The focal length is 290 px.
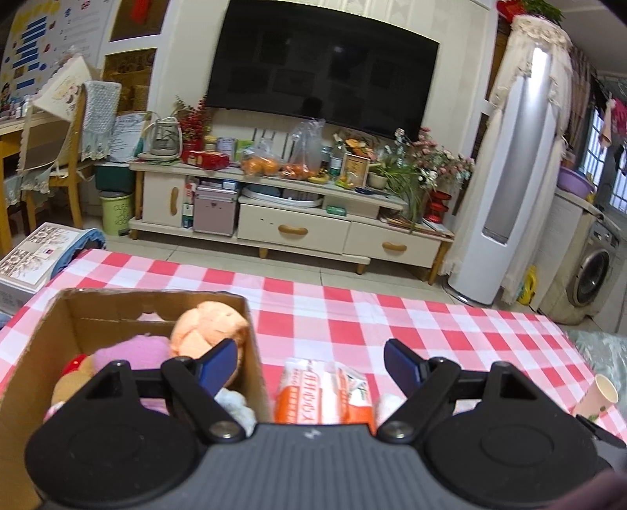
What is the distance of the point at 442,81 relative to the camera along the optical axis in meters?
1.219

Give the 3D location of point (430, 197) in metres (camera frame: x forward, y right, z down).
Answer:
(1.489, 0.656, -0.433)

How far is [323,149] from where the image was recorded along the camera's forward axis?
53.80 inches

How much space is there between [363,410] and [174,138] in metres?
1.437

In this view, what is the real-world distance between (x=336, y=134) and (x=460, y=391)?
1.477 metres

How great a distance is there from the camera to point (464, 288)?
140.6 cm

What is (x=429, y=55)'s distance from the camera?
1.111 metres

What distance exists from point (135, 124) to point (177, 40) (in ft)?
1.692

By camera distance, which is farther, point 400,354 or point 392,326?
point 392,326

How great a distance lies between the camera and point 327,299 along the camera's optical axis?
0.472 m

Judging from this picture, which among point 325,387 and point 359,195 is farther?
point 359,195

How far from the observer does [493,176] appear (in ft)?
3.851

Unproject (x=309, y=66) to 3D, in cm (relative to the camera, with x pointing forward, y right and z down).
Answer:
(115.3, -1.2, -100.5)

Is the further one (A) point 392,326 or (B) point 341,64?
(B) point 341,64

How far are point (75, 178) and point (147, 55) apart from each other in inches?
30.94

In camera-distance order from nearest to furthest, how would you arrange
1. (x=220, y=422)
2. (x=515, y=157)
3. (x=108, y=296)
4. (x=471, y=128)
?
(x=220, y=422)
(x=108, y=296)
(x=515, y=157)
(x=471, y=128)

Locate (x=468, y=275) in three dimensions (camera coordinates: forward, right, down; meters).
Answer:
(1.376, 0.815, 0.003)

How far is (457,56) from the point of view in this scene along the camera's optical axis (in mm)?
1137

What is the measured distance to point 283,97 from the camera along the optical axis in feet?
4.027

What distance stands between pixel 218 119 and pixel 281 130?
336mm

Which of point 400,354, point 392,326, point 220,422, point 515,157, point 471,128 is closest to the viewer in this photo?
point 220,422

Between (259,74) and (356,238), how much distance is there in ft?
3.090

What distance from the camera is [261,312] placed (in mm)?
412
